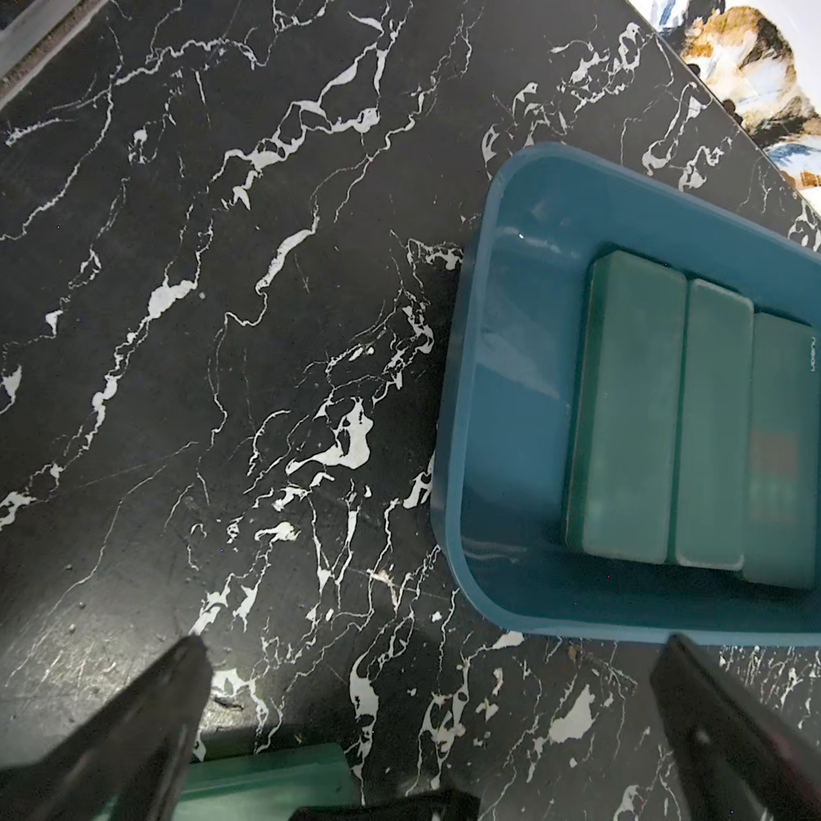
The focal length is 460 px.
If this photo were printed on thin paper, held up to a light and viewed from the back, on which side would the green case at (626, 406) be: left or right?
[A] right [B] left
B
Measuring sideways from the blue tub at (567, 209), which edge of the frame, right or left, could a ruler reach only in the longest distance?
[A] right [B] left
B
